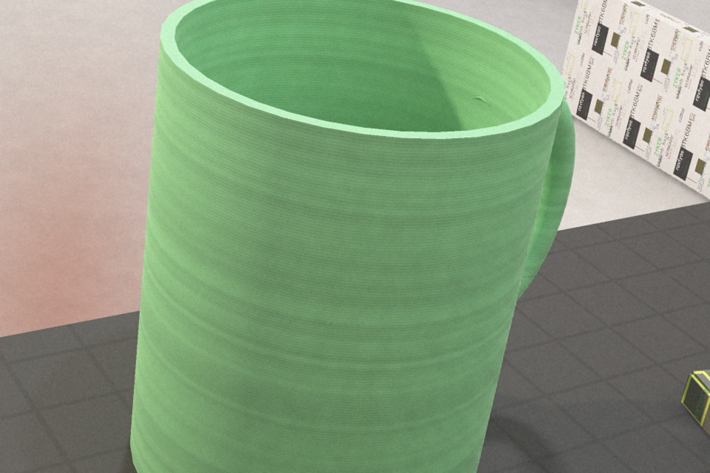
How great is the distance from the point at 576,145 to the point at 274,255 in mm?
2519

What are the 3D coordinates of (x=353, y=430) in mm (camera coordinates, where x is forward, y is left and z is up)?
(278, 0, -42)

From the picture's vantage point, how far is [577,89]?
2.844 metres

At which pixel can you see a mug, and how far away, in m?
(339, 234), 0.255 m

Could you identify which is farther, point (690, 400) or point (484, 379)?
point (690, 400)

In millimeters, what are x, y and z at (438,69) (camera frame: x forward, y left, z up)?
(323, -21, 42)

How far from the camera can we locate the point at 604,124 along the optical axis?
2.788 meters

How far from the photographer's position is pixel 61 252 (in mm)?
2040

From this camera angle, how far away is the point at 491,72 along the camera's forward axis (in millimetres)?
313

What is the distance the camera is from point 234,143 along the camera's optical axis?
0.833ft

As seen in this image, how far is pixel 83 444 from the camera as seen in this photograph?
32.2 centimetres

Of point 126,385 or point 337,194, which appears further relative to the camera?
point 126,385

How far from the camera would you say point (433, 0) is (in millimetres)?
3481

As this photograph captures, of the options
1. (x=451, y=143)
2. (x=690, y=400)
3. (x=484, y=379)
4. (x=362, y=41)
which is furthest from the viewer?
(x=690, y=400)

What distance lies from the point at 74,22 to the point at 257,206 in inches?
110.41

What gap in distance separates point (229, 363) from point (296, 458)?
0.085 ft

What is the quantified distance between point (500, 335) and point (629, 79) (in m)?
2.497

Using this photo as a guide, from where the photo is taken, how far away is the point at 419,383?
277mm
